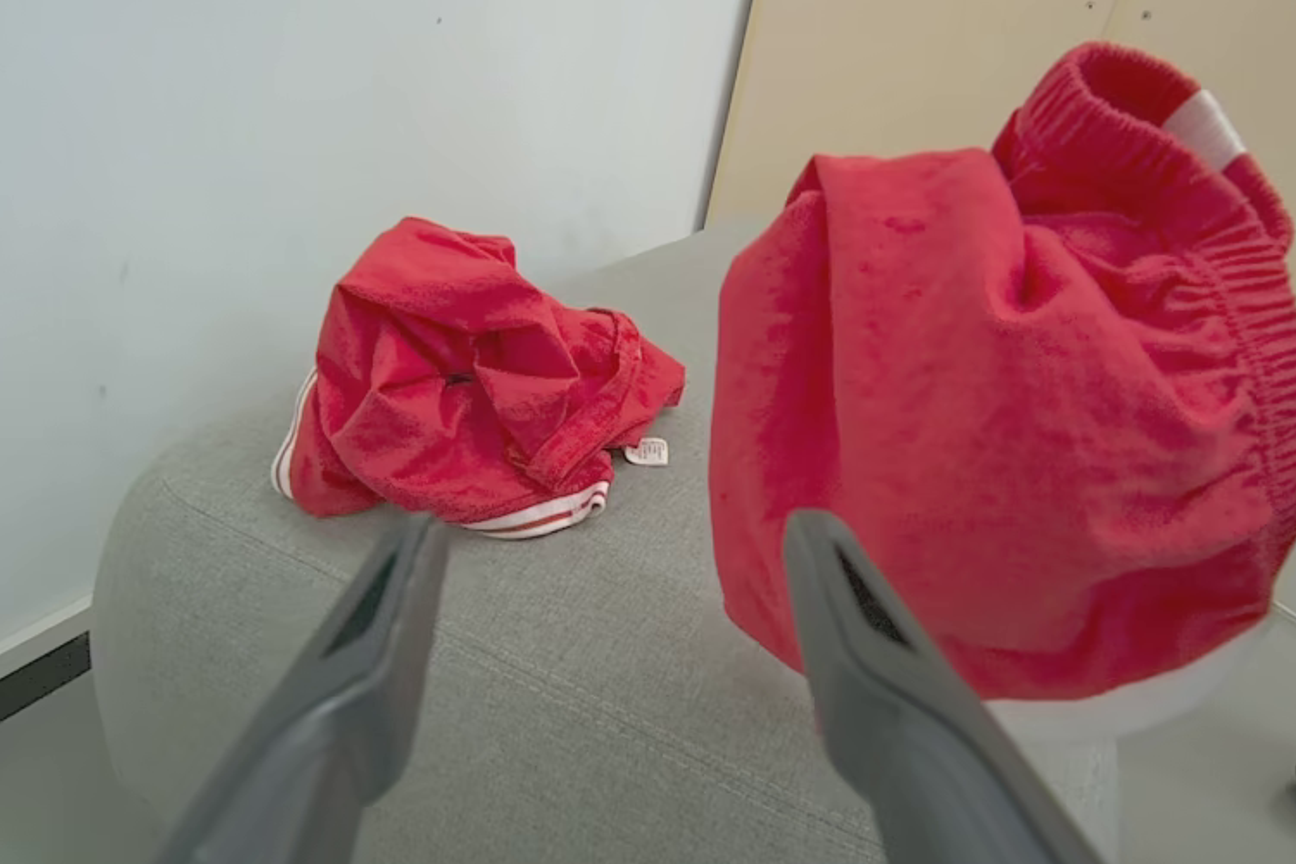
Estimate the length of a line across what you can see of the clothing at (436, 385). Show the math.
True span ≈ 15.5 cm
Endpoints: (318, 344), (611, 448)
Apparent span = √((611 − 318)² + (448 − 344)²) = 311 px
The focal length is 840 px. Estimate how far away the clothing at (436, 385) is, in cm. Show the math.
Depth = focal length × true span / apparent span = 840 × 15.5 / 311 = 41.9 cm
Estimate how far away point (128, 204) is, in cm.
62.8
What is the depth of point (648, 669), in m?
0.376
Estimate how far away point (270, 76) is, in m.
0.697
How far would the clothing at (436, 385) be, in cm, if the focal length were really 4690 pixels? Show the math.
Depth = focal length × true span / apparent span = 4690 × 15.5 / 311 = 233.7 cm
